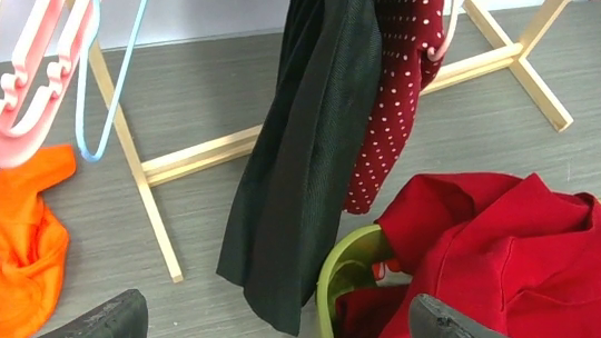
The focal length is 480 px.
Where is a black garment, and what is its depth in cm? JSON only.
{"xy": [299, 168], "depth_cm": 29.7}
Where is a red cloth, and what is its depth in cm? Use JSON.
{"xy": [502, 244], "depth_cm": 35.1}
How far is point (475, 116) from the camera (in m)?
0.709
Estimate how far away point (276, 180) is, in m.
0.320
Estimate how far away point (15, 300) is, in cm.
52.7
